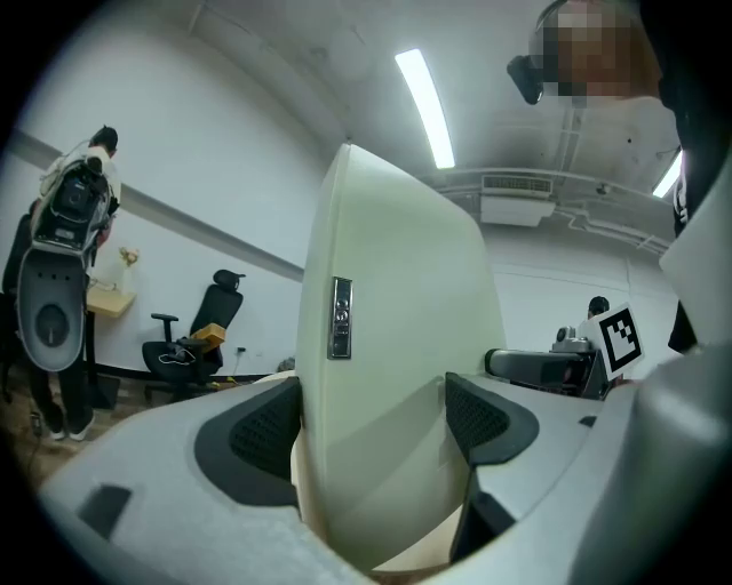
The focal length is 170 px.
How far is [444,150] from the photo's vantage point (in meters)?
1.33

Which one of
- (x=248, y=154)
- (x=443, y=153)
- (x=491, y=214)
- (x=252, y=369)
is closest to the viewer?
(x=248, y=154)

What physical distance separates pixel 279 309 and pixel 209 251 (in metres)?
0.95

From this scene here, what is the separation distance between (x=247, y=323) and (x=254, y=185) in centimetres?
137.8

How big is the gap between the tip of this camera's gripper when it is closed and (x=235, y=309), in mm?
1408

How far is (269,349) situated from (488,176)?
3291 mm

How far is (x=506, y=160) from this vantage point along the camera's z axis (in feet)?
5.06

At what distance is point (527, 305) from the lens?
6.103 feet

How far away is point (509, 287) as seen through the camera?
2034 mm

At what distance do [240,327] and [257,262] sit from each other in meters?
0.69

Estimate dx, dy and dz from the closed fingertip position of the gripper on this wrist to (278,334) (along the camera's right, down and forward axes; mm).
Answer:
(-1086, 457, 1784)

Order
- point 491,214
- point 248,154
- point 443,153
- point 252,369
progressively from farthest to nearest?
1. point 491,214
2. point 252,369
3. point 443,153
4. point 248,154

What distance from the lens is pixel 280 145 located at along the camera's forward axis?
4.559 ft

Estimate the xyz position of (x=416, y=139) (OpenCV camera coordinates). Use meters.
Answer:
(0.566, -1.797, 1.610)

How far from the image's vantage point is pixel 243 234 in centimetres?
133.4

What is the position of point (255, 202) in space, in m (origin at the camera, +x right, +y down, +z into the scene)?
(-1.075, -0.846, 1.362)

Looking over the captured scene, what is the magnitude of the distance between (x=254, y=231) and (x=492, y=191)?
269.3 centimetres

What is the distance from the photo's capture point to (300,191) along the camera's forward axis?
68.14 inches

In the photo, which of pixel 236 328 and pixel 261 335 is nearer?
pixel 236 328

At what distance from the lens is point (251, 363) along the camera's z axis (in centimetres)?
161.9

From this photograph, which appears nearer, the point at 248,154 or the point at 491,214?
the point at 248,154

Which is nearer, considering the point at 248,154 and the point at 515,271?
the point at 248,154

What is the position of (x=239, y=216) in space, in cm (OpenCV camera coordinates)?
(-116.2, -67.8, 126.9)

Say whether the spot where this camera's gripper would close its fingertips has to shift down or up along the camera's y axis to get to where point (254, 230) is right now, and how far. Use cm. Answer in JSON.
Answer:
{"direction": "up", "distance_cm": 63.8}

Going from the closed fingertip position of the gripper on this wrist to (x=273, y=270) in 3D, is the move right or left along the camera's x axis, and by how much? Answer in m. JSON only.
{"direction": "left", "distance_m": 1.051}

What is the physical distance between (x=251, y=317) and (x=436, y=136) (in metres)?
2.54

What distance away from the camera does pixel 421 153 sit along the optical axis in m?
1.78
